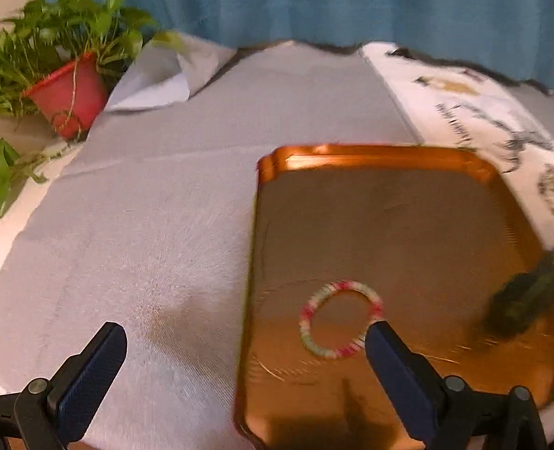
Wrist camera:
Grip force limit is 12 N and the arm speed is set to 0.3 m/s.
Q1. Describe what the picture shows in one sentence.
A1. A beaded ring lies in a shiny orange-brown tray on a grey cloth, with a potted plant and a blue curtain behind and dark gripper fingers at the bottom edge.

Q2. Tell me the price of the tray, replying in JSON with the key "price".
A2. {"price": "can't tell from the photo"}

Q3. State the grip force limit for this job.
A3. The grip force limit is 12 N.

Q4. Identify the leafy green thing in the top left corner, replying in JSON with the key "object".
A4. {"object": "potted plant"}

Q5. Does the grey cloth seen at [137, 214] lie farther from the camera than the red pot seen at [63, 84]?
A5. No

